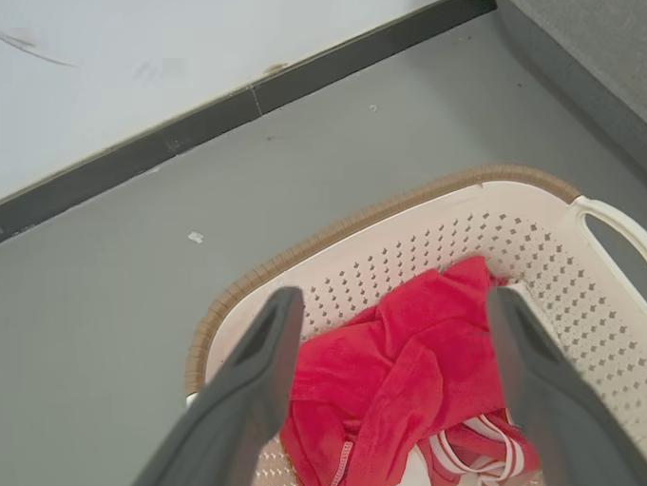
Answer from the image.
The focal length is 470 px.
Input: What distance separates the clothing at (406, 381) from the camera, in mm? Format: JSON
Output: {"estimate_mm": 353}
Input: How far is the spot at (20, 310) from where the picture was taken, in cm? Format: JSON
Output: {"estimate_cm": 49.3}
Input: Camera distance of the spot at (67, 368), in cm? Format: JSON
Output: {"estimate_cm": 46.0}
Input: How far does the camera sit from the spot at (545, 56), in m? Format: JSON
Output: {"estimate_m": 0.438}
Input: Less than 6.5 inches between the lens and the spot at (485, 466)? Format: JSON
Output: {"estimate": false}
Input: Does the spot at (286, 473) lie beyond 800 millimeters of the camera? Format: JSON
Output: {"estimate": false}
